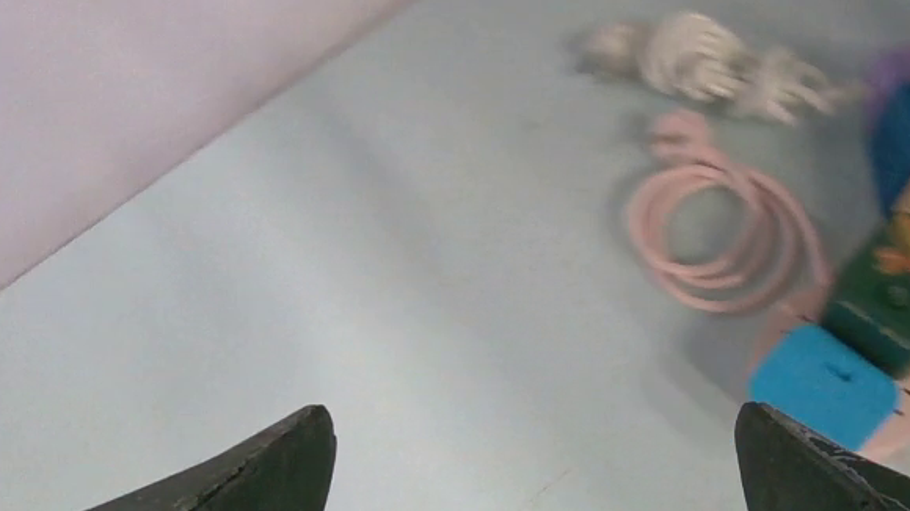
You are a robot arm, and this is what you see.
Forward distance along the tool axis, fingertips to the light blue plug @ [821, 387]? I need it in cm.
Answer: 11.7 centimeters.
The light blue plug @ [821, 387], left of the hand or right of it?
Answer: Right.
